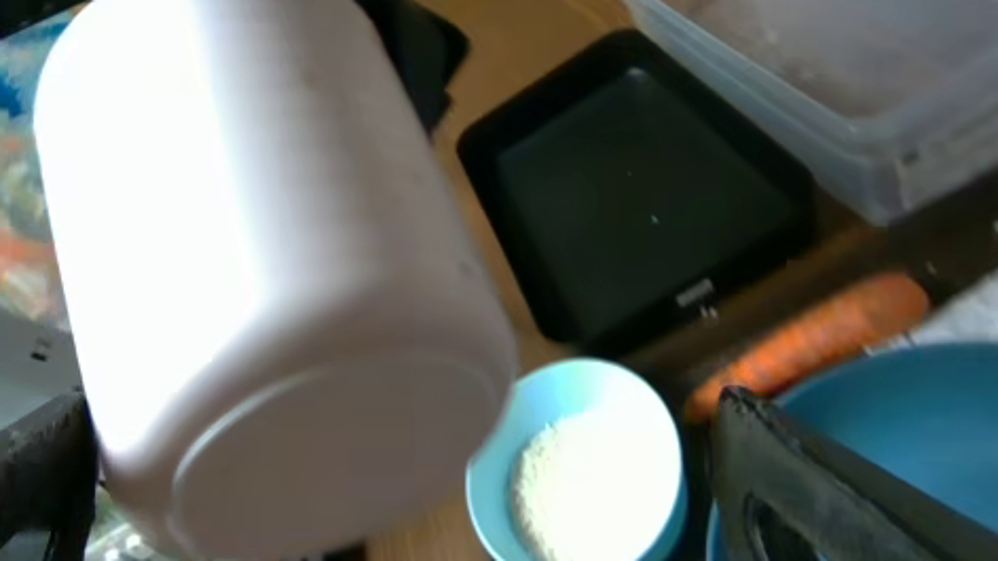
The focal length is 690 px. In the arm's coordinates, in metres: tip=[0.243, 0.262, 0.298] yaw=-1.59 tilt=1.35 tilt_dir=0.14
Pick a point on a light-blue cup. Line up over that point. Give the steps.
Light-blue cup: pixel (576, 388)
Spot straight below the gripper: (406, 449)
Error right in the image ≈ -0.063 m, after correcting for the viewing angle (in raw pixels, the point is right of the landing spot)
Error up in the image ≈ 0.185 m
Image right, in the arm's axes = (cos(yaw), sin(yaw)) = (cos(-1.59), sin(-1.59)) = (-0.019, -1.000)
Image up, in the arm's axes = (-sin(yaw), cos(yaw)) = (1.000, -0.019)
Move = error right × image right + error up × image up = -0.063 × (-0.019, -1.000) + 0.185 × (1.000, -0.019) = (0.186, 0.059) m
Target = tip + move = (0.243, 0.262) + (0.186, 0.059) = (0.429, 0.321) m
Distance to move = √(0.186² + 0.059²) = 0.195 m
Lined up to begin with (within 0.02 m)? 0.195 ≥ 0.02, so no
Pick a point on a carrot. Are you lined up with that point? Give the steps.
Carrot: pixel (863, 316)
Spot straight below the gripper: (406, 449)
Error right in the image ≈ 0.089 m
Error up in the image ≈ 0.176 m
Image right, in the arm's axes = (cos(yaw), sin(yaw)) = (cos(-1.59), sin(-1.59)) = (-0.019, -1.000)
Image up, in the arm's axes = (-sin(yaw), cos(yaw)) = (1.000, -0.019)
Move = error right × image right + error up × image up = 0.089 × (-0.019, -1.000) + 0.176 × (1.000, -0.019) = (0.174, -0.092) m
Target = tip + move = (0.243, 0.262) + (0.174, -0.092) = (0.417, 0.170) m
Distance to move = √(0.174² + (-0.092)²) = 0.197 m
Lined up (within 0.02 m)? 0.197 ≥ 0.02, so no
